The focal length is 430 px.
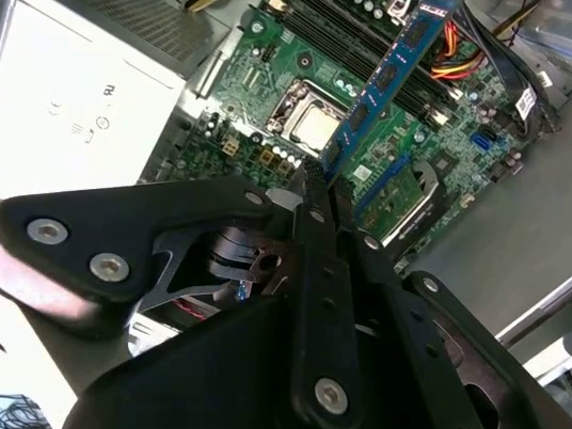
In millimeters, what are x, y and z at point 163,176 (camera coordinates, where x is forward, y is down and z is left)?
(378, -34, 109)

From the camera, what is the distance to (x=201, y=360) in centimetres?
6.6

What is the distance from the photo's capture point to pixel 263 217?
0.364 ft

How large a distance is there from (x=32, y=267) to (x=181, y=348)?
27mm

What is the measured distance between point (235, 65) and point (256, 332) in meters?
0.287

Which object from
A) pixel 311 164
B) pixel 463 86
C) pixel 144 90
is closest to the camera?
pixel 311 164

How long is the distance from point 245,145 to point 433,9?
0.233 meters

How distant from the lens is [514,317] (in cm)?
26.0

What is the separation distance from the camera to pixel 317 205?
131mm

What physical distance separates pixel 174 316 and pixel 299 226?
181 millimetres

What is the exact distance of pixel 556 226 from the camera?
0.292m

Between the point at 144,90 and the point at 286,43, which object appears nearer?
the point at 144,90

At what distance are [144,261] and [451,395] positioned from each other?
6.0 cm

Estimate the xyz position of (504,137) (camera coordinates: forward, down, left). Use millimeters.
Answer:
(347, -64, -180)

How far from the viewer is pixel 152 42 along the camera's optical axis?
0.207 m

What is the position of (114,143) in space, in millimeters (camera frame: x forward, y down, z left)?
(212, -35, 86)

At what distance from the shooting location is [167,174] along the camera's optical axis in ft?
1.238

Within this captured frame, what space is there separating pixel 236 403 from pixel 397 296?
0.162 feet

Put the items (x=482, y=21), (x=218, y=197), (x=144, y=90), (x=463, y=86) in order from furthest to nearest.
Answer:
(x=463, y=86)
(x=482, y=21)
(x=144, y=90)
(x=218, y=197)

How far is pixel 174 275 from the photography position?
0.103 meters

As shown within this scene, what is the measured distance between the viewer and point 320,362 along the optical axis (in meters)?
0.068

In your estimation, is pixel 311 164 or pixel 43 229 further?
pixel 311 164

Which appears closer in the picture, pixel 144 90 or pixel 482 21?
pixel 144 90
